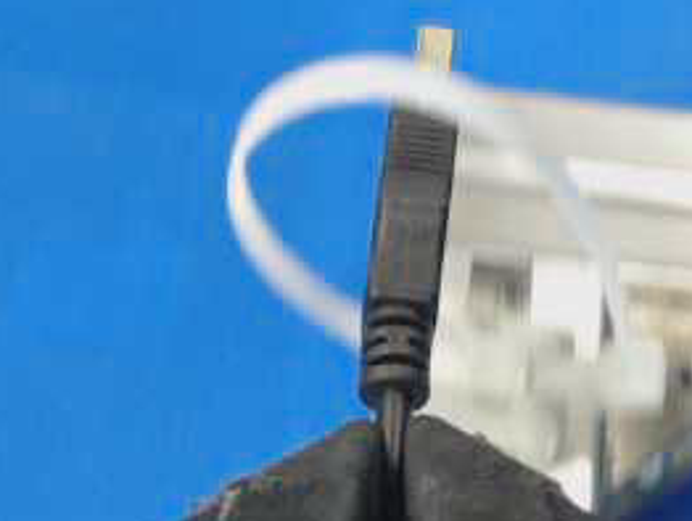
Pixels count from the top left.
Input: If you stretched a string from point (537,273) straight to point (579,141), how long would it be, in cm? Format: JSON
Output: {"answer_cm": 2.2}
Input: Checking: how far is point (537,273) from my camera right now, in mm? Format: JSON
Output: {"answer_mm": 219}
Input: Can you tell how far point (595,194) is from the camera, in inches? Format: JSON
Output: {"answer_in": 9.0}
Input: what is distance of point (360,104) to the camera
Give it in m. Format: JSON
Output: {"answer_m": 0.269}
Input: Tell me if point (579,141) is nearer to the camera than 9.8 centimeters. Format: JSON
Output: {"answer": false}
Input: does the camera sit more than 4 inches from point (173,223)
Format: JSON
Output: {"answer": true}
